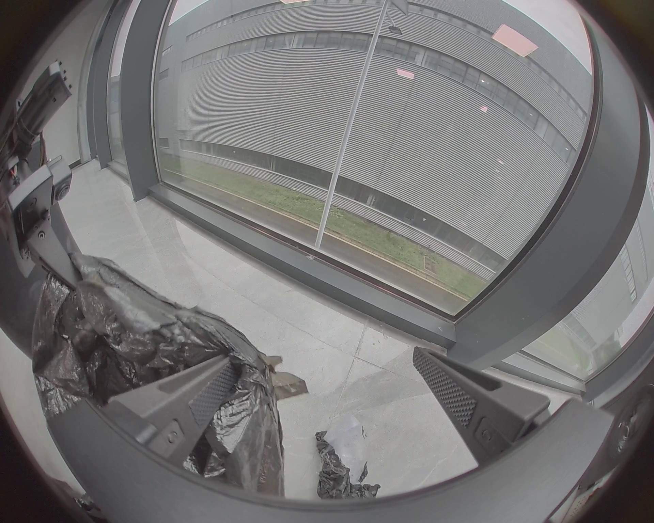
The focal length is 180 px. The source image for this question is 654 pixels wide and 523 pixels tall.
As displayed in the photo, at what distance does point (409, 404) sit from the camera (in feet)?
1.013

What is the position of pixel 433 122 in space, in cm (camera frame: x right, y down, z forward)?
(20.1, -26.4, 24.7)

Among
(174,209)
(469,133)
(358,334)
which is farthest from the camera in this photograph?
(174,209)

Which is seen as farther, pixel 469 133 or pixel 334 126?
pixel 334 126

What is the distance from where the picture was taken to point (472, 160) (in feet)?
0.825

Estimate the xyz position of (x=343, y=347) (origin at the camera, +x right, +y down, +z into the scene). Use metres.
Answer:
(0.038, 0.199, 0.388)

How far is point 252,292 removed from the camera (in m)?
0.438

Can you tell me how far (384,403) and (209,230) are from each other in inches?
28.28

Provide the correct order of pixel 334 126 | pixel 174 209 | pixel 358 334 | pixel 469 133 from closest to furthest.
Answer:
1. pixel 469 133
2. pixel 334 126
3. pixel 358 334
4. pixel 174 209

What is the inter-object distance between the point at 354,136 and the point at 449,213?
26.1cm

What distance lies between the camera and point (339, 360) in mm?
364

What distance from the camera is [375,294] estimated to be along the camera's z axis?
0.468 meters

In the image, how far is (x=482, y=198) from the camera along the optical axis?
0.920 feet

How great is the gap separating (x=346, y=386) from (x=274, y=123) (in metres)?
0.627

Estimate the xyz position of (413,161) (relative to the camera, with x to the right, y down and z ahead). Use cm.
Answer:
(17.4, -20.3, 30.6)

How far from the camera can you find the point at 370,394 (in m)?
0.319

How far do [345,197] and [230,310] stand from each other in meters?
0.387

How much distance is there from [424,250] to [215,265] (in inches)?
22.49

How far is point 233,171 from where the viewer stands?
0.483 metres

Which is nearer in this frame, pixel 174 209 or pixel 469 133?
pixel 469 133

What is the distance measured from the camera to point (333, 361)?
0.361 m

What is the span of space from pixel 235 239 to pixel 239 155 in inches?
10.10

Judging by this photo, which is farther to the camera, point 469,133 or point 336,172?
point 336,172
